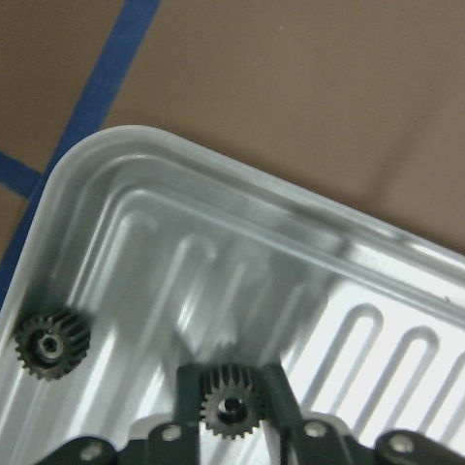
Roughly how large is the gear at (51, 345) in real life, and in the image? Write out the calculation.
Physical size ≈ 2.2 cm
Edges: (18, 351), (89, 339)
Size in pixels = √((89 - 18)² + (351 - 339)²) = 72 px
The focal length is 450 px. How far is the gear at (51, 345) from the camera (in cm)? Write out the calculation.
Distance = focal length × physical size / size in pixels = 450 × 2.2 / 72 = 13.8 cm
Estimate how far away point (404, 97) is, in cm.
14.0
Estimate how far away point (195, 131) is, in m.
0.144
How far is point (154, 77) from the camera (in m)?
0.142
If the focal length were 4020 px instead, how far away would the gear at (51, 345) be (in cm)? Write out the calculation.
Distance = focal length × physical size / size in pixels = 4020 × 2.2 / 72 = 122.8 cm
